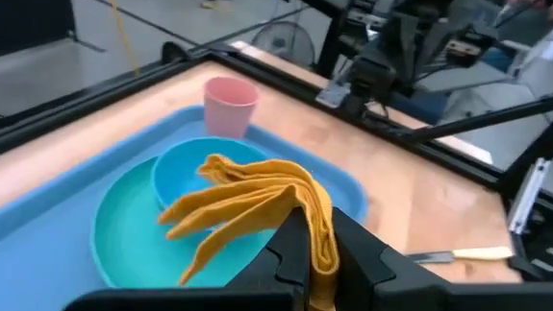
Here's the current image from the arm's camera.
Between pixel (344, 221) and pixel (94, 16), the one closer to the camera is pixel (344, 221).
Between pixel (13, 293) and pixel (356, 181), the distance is forty-four centimetres.
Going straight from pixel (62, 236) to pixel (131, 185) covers nine centimetres.
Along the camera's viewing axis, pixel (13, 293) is twenty-nine centimetres out.
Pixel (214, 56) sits seventy-six centimetres from the camera.
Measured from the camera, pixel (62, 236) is thirty-four centimetres away.
